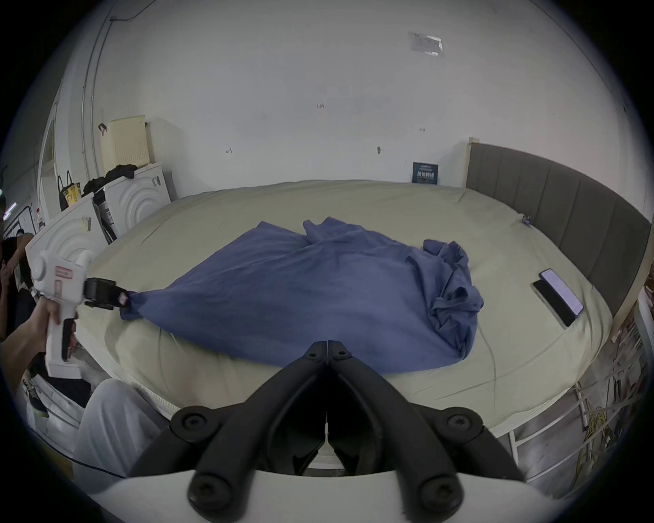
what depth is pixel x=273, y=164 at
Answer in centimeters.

~111.8 centimeters

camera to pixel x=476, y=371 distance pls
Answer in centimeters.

~17.5 centimeters

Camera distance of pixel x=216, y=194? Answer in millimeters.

~1017 millimeters

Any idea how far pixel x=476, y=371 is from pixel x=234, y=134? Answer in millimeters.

~1524 millimeters

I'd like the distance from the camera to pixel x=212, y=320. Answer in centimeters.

~25.1 centimeters

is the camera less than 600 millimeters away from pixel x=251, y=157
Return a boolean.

False

